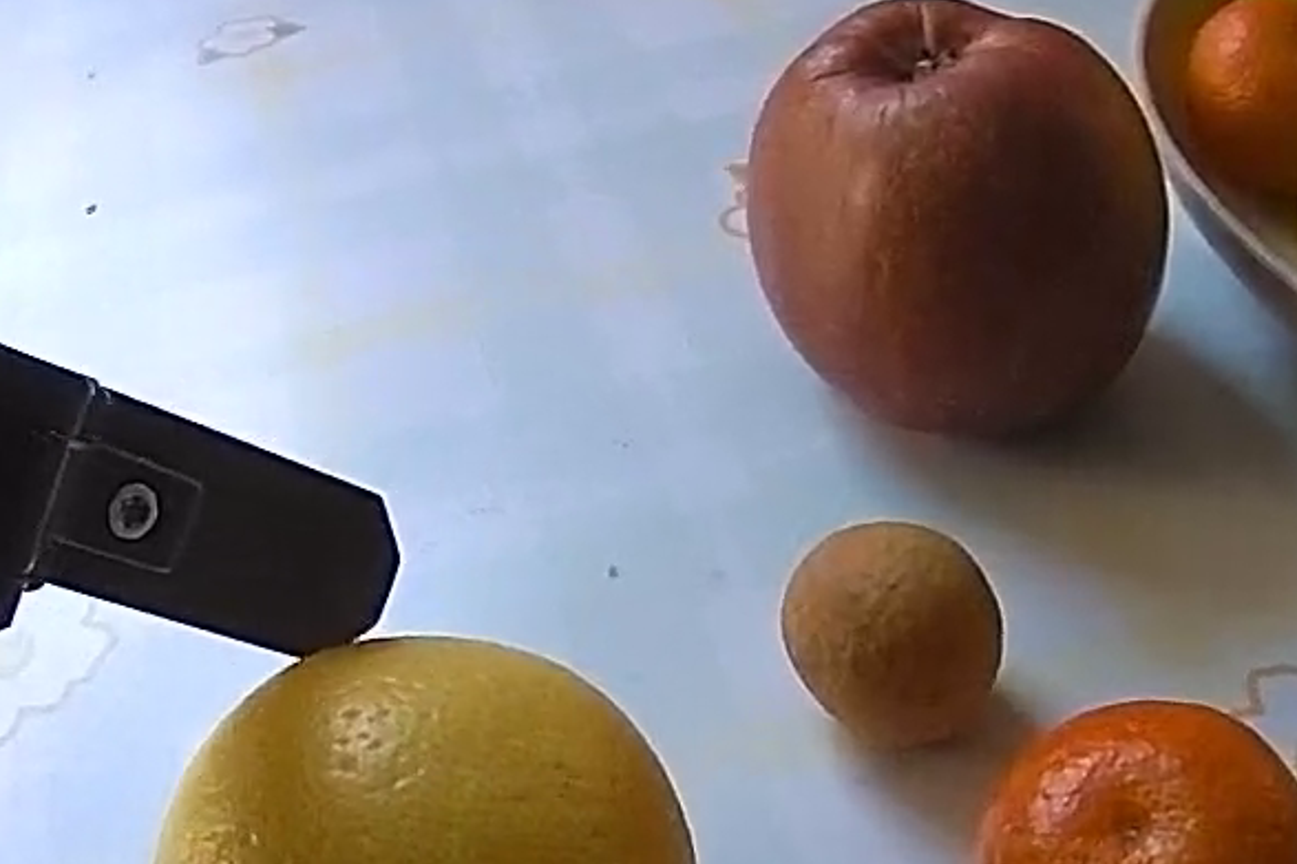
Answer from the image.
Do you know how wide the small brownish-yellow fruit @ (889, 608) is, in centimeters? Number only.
2.6
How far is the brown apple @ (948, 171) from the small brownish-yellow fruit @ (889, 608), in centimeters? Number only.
6.1
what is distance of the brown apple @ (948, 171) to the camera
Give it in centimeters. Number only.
20.6
